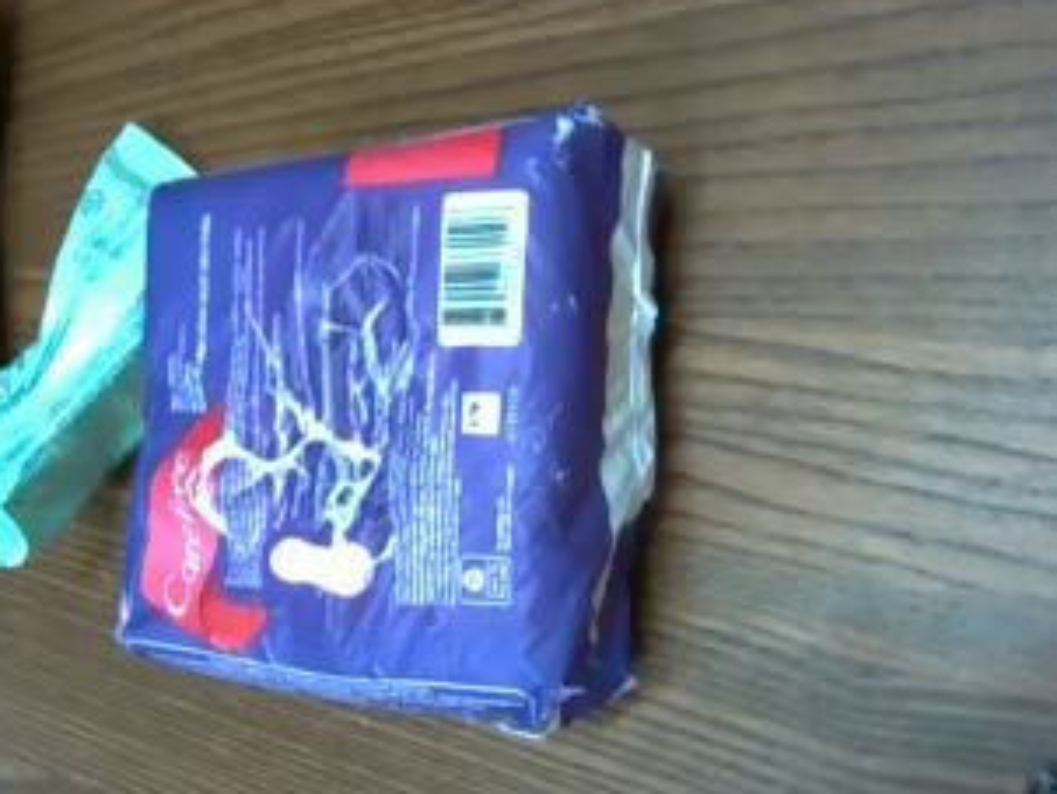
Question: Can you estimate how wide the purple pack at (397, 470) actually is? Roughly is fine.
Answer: 12 centimeters

